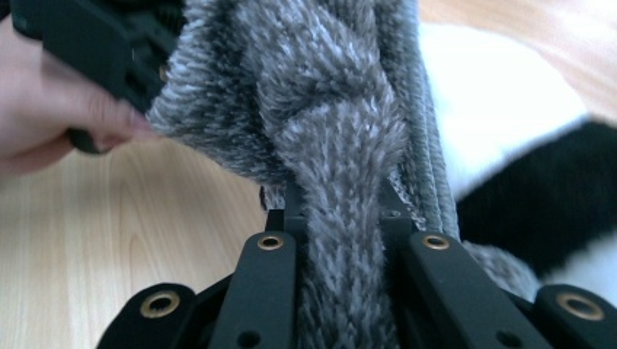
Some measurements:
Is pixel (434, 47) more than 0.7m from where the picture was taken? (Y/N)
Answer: N.
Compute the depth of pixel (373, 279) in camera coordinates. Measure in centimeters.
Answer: 7.0cm.
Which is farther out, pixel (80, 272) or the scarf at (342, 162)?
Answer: Pixel (80, 272).
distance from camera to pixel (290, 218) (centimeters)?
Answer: 8.0cm.
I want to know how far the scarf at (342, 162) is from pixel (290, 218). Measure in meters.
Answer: 0.019m.
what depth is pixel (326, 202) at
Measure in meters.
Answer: 0.075m.
